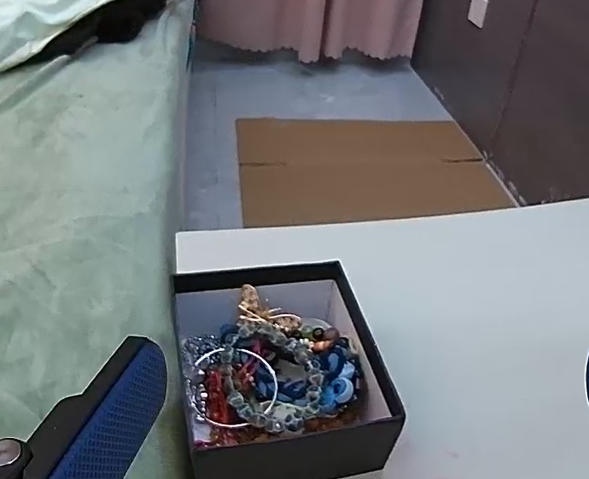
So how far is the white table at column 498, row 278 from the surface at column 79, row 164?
Just about 0.397 m.

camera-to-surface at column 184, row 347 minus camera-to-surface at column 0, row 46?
-0.284 m, approximately.

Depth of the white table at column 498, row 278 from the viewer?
The depth is 0.398 m.

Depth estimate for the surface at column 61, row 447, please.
The camera is 0.077 m from the surface at column 61, row 447.

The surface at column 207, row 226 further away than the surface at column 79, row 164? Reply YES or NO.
YES.

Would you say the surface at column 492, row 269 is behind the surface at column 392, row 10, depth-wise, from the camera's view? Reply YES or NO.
NO.

